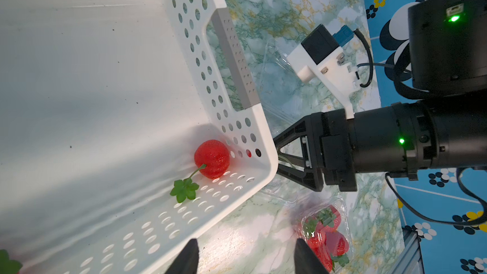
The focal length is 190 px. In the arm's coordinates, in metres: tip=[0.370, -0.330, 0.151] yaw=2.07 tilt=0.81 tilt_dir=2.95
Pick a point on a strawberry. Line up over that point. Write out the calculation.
Strawberry: pixel (212, 154)
Going straight down, the gripper lands at: (193, 218)
Gap right in the picture ≈ 0.034 m
Gap up in the picture ≈ 0.052 m
Picture right, in the arm's axes = (cos(yaw), sin(yaw)) = (cos(2.07), sin(2.07)) = (-0.479, 0.878)
Picture up, in the arm's axes = (-sin(yaw), cos(yaw)) = (-0.878, -0.479)
Move = gap right * picture right + gap up * picture up = 0.034 * (-0.479, 0.878) + 0.052 * (-0.878, -0.479) = (-0.062, 0.005) m
New position = tip + move = (0.370, -0.330) + (-0.062, 0.005) = (0.308, -0.325) m
Distance to move = sqrt((-0.062)^2 + 0.005^2) = 0.062 m
Lined up to begin with (within 0.02 m)? 0.062 >= 0.02, so no
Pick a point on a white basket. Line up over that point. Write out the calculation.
White basket: pixel (91, 107)
Going straight down, the gripper lands at: (193, 218)
Gap right in the picture ≈ -0.076 m
Gap up in the picture ≈ 0.090 m
Picture right, in the arm's axes = (cos(yaw), sin(yaw)) = (cos(2.07), sin(2.07)) = (-0.479, 0.878)
Picture up, in the arm's axes = (-sin(yaw), cos(yaw)) = (-0.878, -0.479)
Move = gap right * picture right + gap up * picture up = -0.076 * (-0.479, 0.878) + 0.090 * (-0.878, -0.479) = (-0.043, -0.110) m
New position = tip + move = (0.370, -0.330) + (-0.043, -0.110) = (0.327, -0.440) m
Distance to move = sqrt((-0.043)^2 + (-0.110)^2) = 0.118 m
Lined up to begin with (within 0.02 m)? 0.118 >= 0.02, so no
